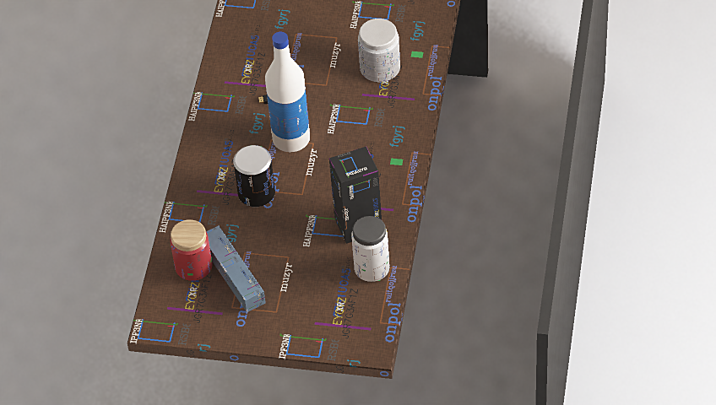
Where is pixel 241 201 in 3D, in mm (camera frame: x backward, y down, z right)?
(-4720, -2, -228)

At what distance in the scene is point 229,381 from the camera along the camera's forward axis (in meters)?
5.27

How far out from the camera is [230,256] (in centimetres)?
459.9

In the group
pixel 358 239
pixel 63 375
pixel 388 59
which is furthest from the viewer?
pixel 63 375

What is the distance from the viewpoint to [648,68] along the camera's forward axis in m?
5.76

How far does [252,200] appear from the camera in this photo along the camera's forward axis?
184.97 inches

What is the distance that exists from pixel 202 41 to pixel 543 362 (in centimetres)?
183.2

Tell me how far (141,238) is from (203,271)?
94.7 cm

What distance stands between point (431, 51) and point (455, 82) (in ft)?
2.70

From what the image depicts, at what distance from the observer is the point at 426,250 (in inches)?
215.05

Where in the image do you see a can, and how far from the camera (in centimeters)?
[254, 175], 463.8 centimeters

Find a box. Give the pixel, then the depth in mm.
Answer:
(354, 189), 4533 mm

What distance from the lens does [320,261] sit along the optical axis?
4.63 meters

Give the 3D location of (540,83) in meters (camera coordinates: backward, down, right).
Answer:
(-5.751, -0.284, 0.438)

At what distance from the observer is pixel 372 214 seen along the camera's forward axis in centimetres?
461.4

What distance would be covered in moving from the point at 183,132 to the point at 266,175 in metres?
0.27

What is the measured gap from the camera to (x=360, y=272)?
457.7 centimetres

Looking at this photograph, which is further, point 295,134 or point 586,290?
point 586,290

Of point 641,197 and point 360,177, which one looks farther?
point 641,197
